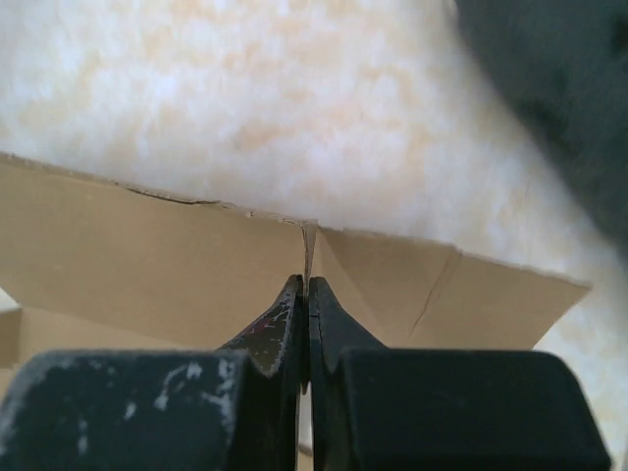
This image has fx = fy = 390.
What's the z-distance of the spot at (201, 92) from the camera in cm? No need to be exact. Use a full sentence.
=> The spot at (201, 92) sits 39 cm from the camera.
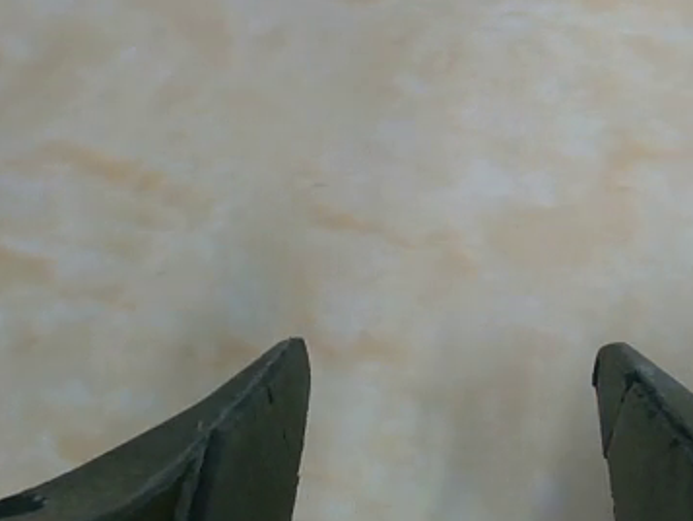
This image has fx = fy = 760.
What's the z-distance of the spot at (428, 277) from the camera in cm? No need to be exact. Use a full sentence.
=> The spot at (428, 277) sits 33 cm from the camera.
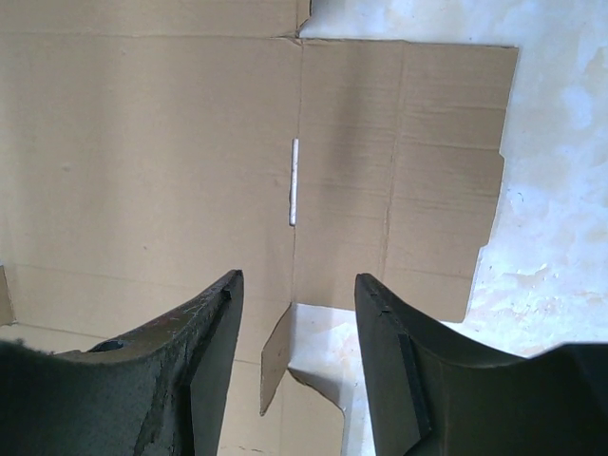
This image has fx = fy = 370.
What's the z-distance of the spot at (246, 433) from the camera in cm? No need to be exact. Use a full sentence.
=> The spot at (246, 433) sits 33 cm from the camera.
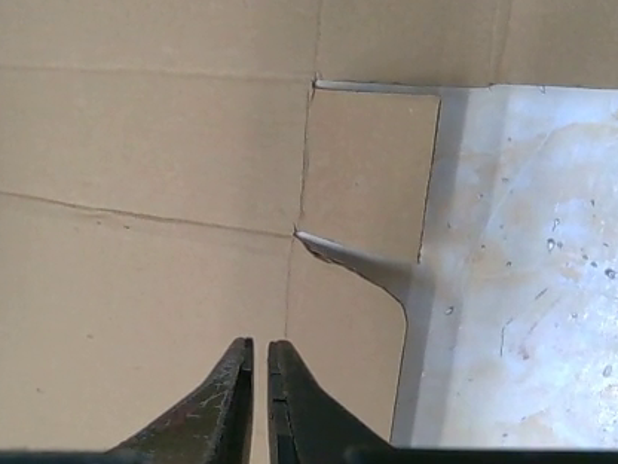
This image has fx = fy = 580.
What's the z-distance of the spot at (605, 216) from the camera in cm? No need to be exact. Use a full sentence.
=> The spot at (605, 216) sits 20 cm from the camera.
